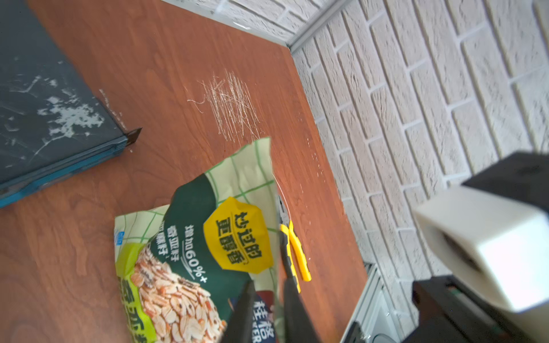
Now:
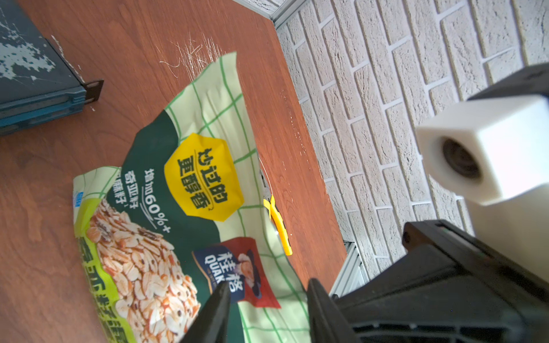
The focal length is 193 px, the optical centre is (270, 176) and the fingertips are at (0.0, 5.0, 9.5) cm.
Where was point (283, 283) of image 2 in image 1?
out of view
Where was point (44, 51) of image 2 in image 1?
[95, 109]
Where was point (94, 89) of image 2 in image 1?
[133, 136]
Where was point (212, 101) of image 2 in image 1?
[248, 175]
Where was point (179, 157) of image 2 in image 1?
[217, 218]
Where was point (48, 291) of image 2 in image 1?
[90, 322]
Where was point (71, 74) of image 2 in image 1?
[116, 126]
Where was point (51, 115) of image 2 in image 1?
[98, 160]
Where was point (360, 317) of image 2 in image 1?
out of view
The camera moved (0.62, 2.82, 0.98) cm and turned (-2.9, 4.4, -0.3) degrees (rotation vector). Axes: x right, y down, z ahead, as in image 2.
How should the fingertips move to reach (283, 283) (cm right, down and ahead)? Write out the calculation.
Match in image 1: out of view, so can't triangulate
Depth ≈ 9.9 cm
Right of the camera ≈ 0.7 cm
Down from the camera ≈ 5.1 cm
From the fingertips = (right, down, depth) − fingertips = (0.7, 5.1, 9.9) − (0.0, 5.0, 9.5) = (0.7, 0.1, 0.4) cm
Between the fingers? yes
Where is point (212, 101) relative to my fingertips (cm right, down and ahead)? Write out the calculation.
Match in image 1: (248, 175)
Lens distortion: small
Corrected for the turn = (248, 175) rotated by (2.9, -4.4, 0.3) degrees = (233, 165)
Parallax in y = 165 − 101 = 64 px
Pixels from centre = 165 − 176 = -11 px
Depth = (focal length × move down − pixels from centre × move ahead) / parallax = (193 × 2.82 − (-11) × 0.98) / 64 = (544.26 − (-10.78)) / 64 = 555.04 / 64 = 8.7 cm
Right of the camera ≈ -2.6 cm
Down from the camera ≈ -3.2 cm
From the fingertips = (right, down, depth) − fingertips = (-2.6, -3.2, 8.7) − (0.0, 5.0, 9.5) = (-2.6, -8.2, -0.8) cm
Between the fingers? no
